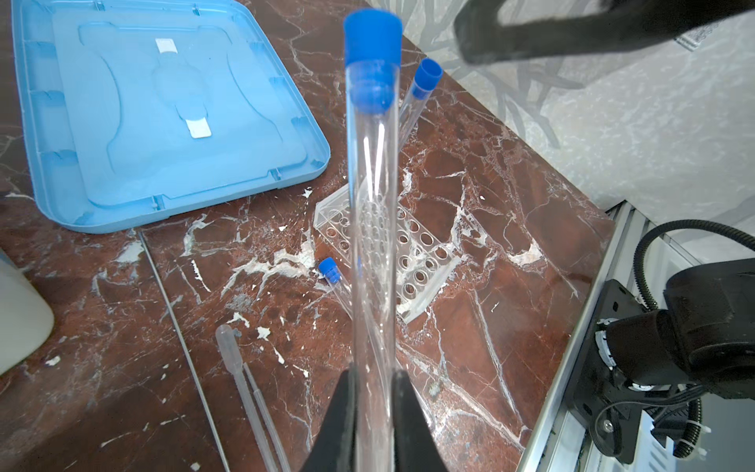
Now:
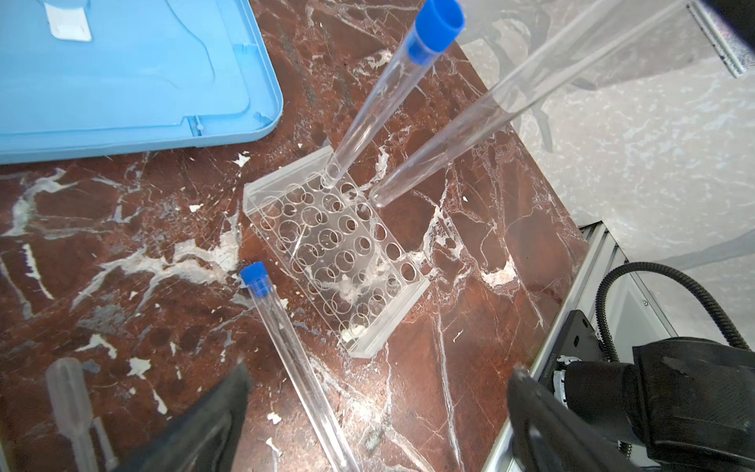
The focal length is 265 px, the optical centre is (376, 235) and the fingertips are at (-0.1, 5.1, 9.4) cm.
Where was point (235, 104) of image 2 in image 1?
[298, 157]
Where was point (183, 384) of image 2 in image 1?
[291, 344]
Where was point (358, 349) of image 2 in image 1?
[411, 318]
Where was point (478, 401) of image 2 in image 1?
[524, 360]
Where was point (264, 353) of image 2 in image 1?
[342, 323]
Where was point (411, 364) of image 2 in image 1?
[457, 330]
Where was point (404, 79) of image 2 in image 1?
[411, 115]
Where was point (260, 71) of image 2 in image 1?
[310, 132]
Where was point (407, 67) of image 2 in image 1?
[413, 105]
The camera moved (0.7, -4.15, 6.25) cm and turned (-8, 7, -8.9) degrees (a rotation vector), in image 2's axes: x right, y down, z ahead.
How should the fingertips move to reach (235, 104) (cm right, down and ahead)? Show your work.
Same point in image 1: (298, 157)
Lens distortion: small
With the camera's turn undone = (298, 157) rotated by (8, -7, 8.9) degrees = (273, 95)
Shift in x = 273 - 235 = 38 px
Pixels from centre = 273 - 376 = -103 px
Depth = (focal length · move right - pixels from centre · move ahead) / shift = (265 · 0.7 - (-103) · 6.25) / 38 = (185.5 - (-643.75)) / 38 = 829.25 / 38 = 21.8 cm
Right of the camera ≈ -11.6 cm
Down from the camera ≈ -10.1 cm
Offset = (right, down, depth) - fingertips = (-11.6, -10.1, 21.8) - (-0.1, 5.1, 9.4) = (-11.5, -15.2, 12.4) cm
Between the fingers? no
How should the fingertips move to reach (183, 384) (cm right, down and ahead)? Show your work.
Same point in image 1: (291, 344)
Lens distortion: small
With the camera's turn undone = (291, 344) rotated by (8, -7, 8.9) degrees = (245, 290)
Shift in y = 290 - 384 = -94 px
Pixels from centre = 290 - 235 = 55 px
Depth = (focal length · move down - pixels from centre · move ahead) / shift = (265 · (-4.15) - 55 · 6.25) / (-94) = (-1099.75 - 343.75) / (-94) = -1443.5 / (-94) = 15.4 cm
Right of the camera ≈ -11.3 cm
Down from the camera ≈ 8.2 cm
Offset = (right, down, depth) - fingertips = (-11.3, 8.2, 15.4) - (-0.1, 5.1, 9.4) = (-11.2, 3.1, 6.0) cm
Between the fingers? no
